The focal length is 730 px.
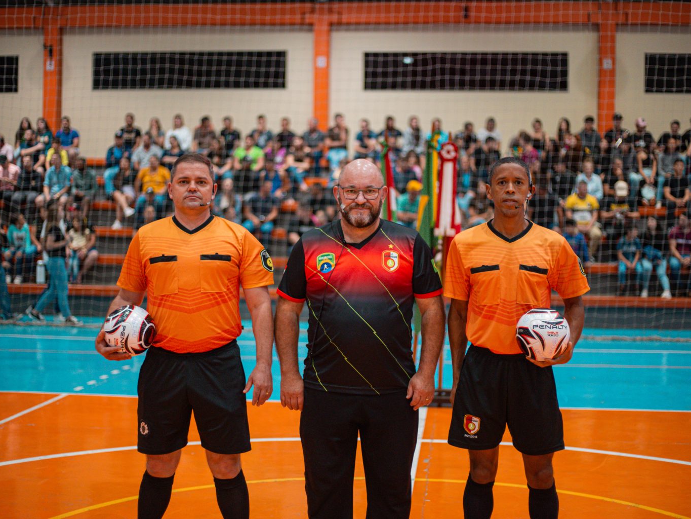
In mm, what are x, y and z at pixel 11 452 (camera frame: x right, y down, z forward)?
(-2882, 1664, 6321)

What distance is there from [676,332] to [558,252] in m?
11.1

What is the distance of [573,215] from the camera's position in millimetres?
15446

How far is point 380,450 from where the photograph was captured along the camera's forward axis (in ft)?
12.4

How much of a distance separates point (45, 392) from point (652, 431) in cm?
671

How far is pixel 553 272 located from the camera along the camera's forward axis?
4.20 meters

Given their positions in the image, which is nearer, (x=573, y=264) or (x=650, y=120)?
(x=573, y=264)

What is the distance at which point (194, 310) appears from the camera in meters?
4.09

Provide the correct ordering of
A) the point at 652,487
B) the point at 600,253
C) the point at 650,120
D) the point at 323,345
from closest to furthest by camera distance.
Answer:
the point at 323,345
the point at 652,487
the point at 600,253
the point at 650,120

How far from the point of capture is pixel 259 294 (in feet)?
13.8

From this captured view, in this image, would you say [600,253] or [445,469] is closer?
[445,469]

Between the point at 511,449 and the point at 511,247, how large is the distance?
3.05 m

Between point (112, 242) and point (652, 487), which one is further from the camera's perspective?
point (112, 242)

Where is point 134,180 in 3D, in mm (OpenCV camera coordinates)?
(-5044, -1885, 17545)

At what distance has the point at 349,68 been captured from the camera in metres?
20.2

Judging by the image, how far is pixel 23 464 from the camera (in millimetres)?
6014

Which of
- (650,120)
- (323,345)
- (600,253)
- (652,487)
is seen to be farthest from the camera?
(650,120)

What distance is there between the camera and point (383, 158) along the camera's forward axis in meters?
8.94

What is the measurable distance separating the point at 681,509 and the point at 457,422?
214 centimetres

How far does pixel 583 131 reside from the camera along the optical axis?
16.9 meters

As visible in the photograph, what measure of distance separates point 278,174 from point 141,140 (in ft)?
12.8

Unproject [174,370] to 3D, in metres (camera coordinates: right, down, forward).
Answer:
(-0.96, 0.62, 4.10)

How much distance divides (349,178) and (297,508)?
2604 mm
